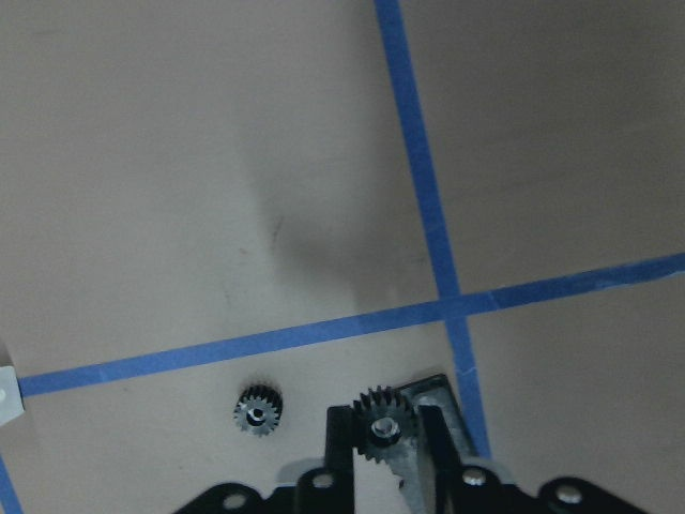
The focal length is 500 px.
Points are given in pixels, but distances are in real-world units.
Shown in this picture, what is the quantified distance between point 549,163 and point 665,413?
0.437 ft

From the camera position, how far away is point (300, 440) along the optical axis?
0.799 ft

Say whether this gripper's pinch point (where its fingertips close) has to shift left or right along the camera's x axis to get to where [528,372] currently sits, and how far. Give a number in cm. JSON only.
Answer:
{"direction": "right", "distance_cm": 7.3}

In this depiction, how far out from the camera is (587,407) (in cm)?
23.6

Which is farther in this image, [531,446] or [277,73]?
[531,446]

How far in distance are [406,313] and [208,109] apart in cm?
12.6

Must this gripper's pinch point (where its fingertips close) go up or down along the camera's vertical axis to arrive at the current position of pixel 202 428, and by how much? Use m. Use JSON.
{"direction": "down", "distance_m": 0.026}

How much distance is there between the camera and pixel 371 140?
0.704 ft

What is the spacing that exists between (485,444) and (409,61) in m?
0.180

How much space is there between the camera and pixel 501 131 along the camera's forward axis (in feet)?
0.695

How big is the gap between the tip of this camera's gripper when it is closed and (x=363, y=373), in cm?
7.6

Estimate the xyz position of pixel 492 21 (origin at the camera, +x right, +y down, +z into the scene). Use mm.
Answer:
(61, -97, 204)

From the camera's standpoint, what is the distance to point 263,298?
23.0cm

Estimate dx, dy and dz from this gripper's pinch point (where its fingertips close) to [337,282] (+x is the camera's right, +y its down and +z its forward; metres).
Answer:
(-0.016, -0.047, 0.067)

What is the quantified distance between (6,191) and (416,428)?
0.207 metres

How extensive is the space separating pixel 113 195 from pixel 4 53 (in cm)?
7.5

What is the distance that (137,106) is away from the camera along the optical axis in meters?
0.215

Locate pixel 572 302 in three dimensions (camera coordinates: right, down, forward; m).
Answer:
(0.103, 0.020, 0.226)

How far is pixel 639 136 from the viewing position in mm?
211

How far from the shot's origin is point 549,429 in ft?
0.782

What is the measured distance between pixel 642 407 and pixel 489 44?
0.181 metres

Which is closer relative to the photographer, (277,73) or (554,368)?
(277,73)

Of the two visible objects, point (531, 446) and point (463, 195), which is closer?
point (463, 195)

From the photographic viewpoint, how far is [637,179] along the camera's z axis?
0.703ft

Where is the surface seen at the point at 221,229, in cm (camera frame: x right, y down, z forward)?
(-5.6, -1.3, 22.4)
